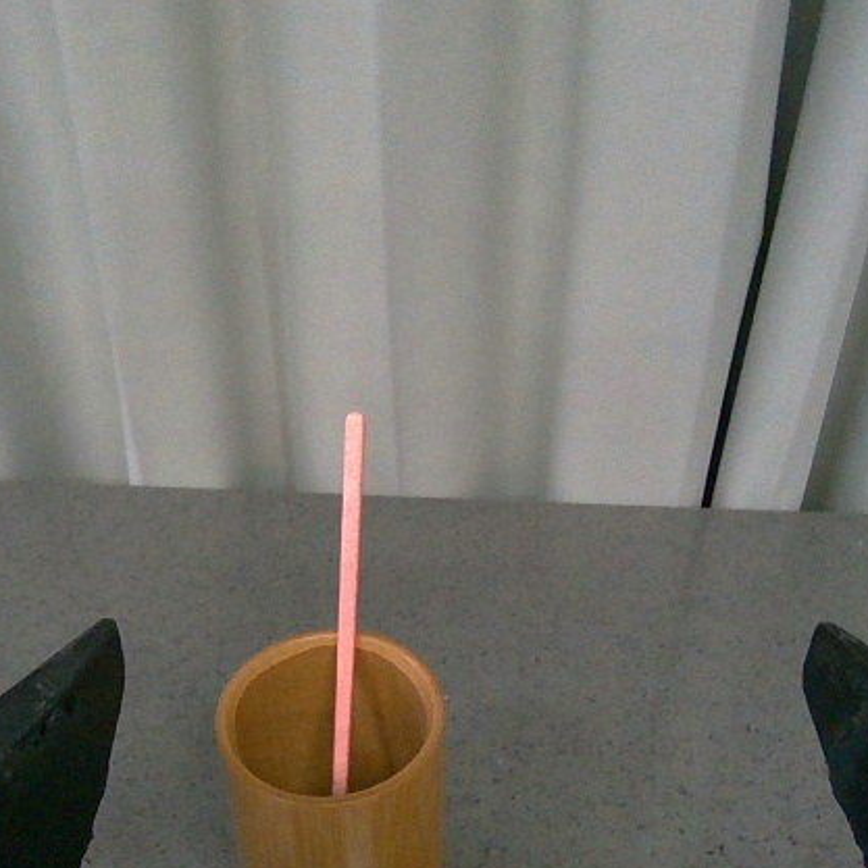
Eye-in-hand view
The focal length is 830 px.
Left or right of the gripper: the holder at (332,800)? left
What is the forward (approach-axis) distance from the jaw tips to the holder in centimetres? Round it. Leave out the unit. 10
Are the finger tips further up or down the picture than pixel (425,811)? up
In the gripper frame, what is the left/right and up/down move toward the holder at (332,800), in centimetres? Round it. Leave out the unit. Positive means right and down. (-2, 15)
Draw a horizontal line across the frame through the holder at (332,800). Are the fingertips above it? yes
